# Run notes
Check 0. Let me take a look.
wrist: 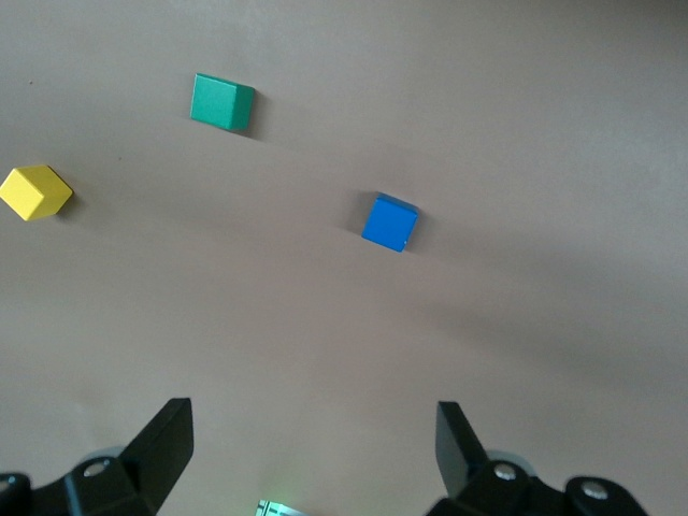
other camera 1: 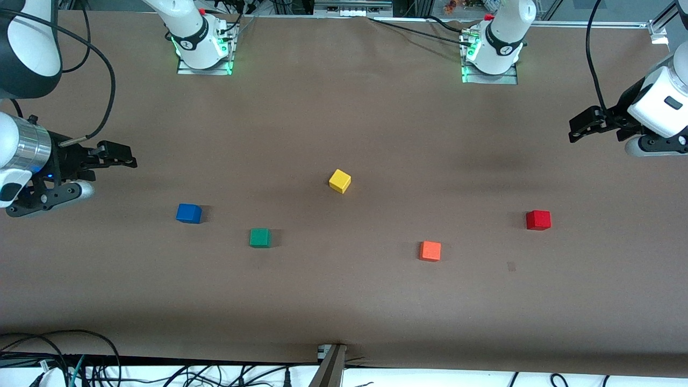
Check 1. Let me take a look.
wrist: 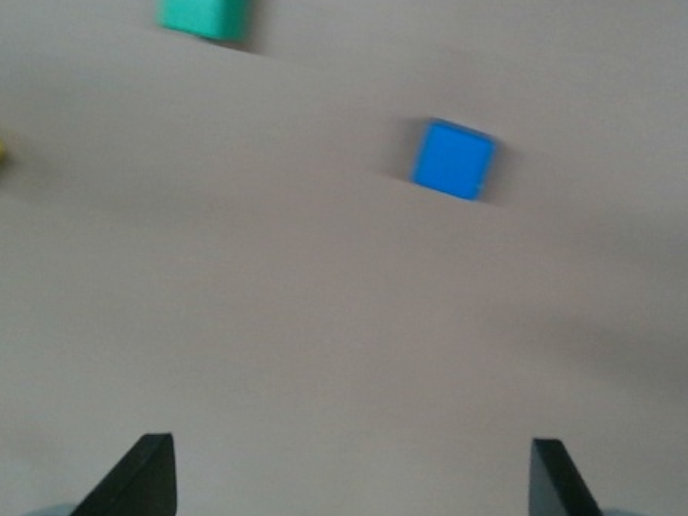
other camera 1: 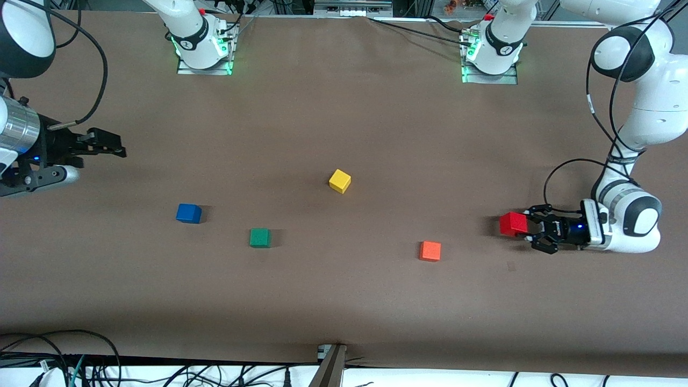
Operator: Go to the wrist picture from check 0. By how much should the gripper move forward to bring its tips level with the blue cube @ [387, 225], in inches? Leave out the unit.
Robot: 12.3
